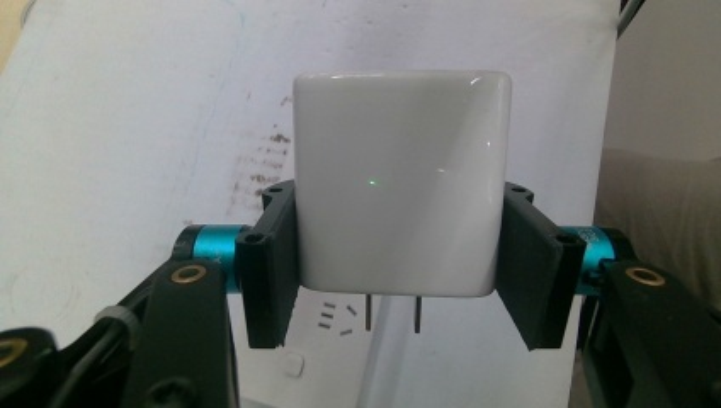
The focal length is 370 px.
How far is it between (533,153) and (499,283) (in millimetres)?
209

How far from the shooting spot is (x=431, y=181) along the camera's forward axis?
0.089 meters

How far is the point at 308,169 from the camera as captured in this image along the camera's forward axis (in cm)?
9.1

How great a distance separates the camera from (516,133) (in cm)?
27.9

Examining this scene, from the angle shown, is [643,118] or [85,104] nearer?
[85,104]

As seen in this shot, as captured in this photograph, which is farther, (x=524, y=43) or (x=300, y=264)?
(x=524, y=43)

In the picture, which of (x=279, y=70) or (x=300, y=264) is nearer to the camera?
(x=300, y=264)

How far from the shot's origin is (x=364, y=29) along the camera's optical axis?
1.012 ft

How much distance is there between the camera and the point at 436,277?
9.3 centimetres

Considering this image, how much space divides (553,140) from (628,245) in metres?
0.220

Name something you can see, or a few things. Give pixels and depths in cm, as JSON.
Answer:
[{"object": "white charger", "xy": [398, 179], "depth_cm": 8.9}]

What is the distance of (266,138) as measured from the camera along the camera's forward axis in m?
0.293

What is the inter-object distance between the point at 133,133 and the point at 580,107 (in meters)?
0.356

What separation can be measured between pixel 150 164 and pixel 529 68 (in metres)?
0.312

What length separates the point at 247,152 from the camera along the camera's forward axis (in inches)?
11.48

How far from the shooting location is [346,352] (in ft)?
0.745

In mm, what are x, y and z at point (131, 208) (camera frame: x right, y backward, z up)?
(-180, -288, -3)

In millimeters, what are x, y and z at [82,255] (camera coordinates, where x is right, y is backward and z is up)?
(-215, -282, -40)
